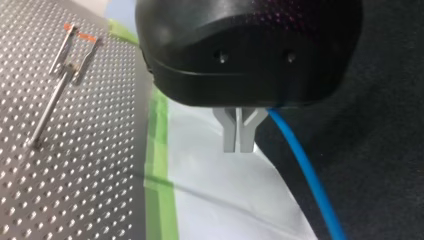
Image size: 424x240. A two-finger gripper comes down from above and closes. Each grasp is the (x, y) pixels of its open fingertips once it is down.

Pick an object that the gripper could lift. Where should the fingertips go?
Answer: [[43, 47], [104, 68]]

